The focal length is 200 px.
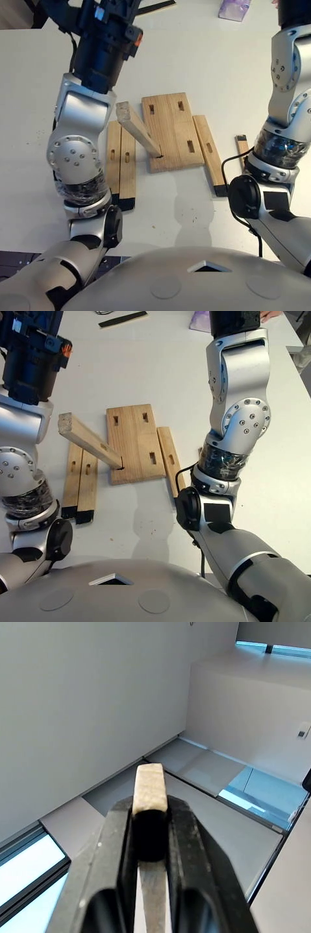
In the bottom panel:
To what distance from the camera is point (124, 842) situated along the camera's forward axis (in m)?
0.063

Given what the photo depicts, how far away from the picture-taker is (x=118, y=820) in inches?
2.79

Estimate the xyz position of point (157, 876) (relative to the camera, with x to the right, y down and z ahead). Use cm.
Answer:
(0.1, 4.4, 8.4)

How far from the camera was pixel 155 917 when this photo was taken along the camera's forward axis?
97 mm

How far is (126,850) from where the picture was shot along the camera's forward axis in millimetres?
61

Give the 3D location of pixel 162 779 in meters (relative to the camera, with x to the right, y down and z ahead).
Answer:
(0.003, 0.001, 0.088)

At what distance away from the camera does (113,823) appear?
0.070m

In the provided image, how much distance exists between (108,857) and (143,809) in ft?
0.068

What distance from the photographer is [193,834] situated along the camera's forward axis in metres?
0.064

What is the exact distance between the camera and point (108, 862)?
57 millimetres

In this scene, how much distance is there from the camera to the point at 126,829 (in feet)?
0.222

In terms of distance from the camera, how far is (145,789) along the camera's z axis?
81 millimetres

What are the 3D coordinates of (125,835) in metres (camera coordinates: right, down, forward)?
(-0.010, 0.020, 0.065)
